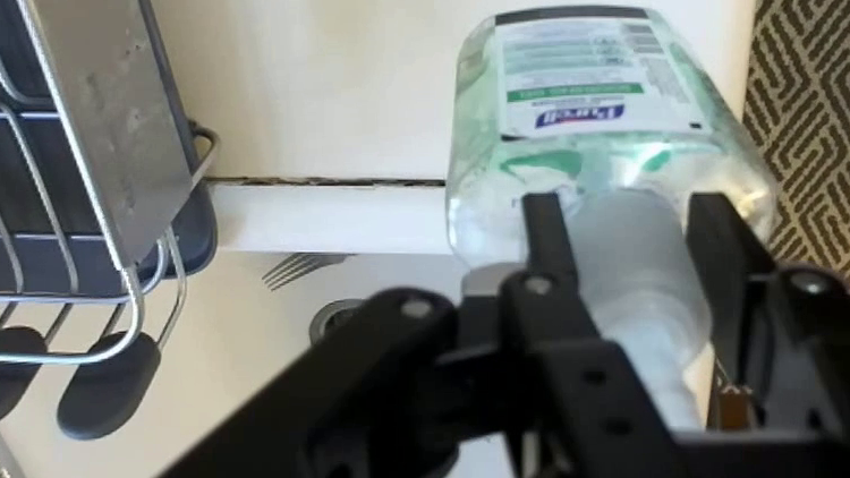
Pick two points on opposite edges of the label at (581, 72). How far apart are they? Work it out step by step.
Physical span ≈ 4.1 cm
Edge pixels: (499, 76), (675, 69)
Span in pixels = √((675 − 499)² + (76 − 69)²) = 176 px
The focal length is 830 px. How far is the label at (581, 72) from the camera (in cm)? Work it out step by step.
Depth = focal length × physical span ÷ span in pixels = 830 × 4.1 ÷ 176 = 19.3 cm
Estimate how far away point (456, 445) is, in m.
0.122
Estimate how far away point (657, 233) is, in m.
0.156
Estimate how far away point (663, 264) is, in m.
0.148
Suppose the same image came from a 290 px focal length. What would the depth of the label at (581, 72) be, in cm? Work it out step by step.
Depth = focal length × physical span ÷ span in pixels = 290 × 4.1 ÷ 176 = 6.8 cm
